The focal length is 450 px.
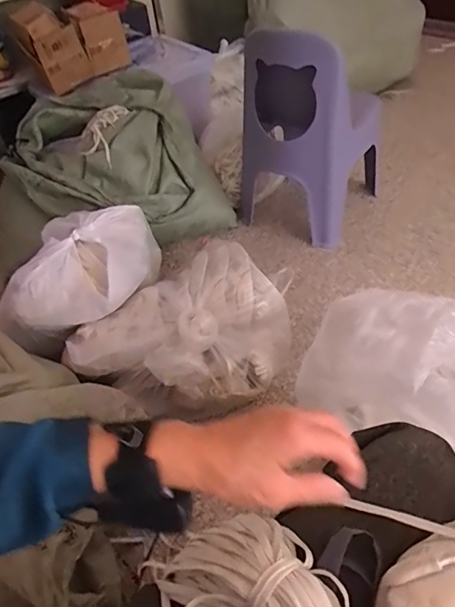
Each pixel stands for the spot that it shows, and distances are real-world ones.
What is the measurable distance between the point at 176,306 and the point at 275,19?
4.121 ft

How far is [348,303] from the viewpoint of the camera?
2.315 feet

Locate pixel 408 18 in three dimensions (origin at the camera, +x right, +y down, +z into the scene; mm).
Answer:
(612, -967, 1530)

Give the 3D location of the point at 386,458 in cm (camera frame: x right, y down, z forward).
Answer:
(15.3, 14.9, 43.4)

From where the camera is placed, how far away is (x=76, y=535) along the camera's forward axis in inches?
26.66

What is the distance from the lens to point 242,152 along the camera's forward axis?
129.7 centimetres

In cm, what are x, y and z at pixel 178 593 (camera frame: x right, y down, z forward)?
(-4.5, 26.4, 41.1)

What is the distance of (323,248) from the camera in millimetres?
1314

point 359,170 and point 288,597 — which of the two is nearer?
point 288,597

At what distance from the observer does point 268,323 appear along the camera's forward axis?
98.2 cm

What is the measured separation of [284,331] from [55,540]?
591 millimetres

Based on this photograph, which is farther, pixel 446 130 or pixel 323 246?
pixel 446 130

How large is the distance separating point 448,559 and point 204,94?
1.585m

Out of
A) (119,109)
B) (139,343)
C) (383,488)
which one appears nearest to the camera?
(383,488)

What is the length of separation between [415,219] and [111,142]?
918 mm

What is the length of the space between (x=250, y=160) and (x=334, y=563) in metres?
1.128

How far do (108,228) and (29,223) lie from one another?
46.1cm

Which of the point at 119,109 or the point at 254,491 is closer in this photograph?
the point at 254,491

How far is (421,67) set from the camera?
1.950 m

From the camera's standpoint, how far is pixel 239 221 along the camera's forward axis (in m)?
1.443

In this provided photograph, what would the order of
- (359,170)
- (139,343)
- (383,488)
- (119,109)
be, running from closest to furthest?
(383,488) < (139,343) < (119,109) < (359,170)

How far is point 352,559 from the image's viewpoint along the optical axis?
1.247 feet

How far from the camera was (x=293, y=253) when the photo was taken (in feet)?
4.383
